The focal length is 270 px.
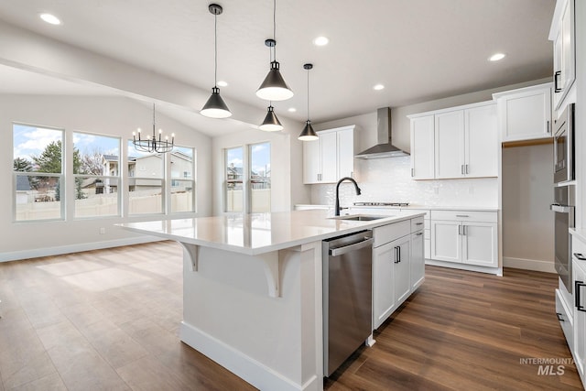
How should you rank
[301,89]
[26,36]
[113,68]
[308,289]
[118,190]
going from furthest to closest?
1. [118,190]
2. [301,89]
3. [113,68]
4. [26,36]
5. [308,289]

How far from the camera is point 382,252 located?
219cm

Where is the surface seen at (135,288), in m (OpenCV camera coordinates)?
(-1.89, 1.12, 3.30)

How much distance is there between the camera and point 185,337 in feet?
6.82

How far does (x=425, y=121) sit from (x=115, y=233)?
658 cm

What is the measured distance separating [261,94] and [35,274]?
171 inches

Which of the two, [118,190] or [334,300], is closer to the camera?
[334,300]

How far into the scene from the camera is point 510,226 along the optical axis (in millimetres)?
4113

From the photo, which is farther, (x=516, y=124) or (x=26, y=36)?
(x=516, y=124)

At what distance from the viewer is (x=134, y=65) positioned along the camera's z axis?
3.41 m

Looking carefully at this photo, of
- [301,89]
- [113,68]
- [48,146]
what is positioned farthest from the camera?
[48,146]

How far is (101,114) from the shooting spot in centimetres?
579

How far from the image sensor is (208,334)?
1929 millimetres

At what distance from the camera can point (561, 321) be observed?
6.97 feet

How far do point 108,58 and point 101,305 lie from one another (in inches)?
109

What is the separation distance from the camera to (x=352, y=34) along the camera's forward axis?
279 centimetres

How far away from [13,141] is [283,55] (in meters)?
5.10

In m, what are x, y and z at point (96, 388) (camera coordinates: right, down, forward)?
(-1.14, 1.13, 1.60)

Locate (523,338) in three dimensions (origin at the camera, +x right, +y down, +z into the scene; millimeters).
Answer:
(1762, 1093, 2096)

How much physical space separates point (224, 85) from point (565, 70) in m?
3.74

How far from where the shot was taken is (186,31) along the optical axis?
2727mm

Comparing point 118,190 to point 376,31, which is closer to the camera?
point 376,31

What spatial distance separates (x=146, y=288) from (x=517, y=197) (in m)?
5.23
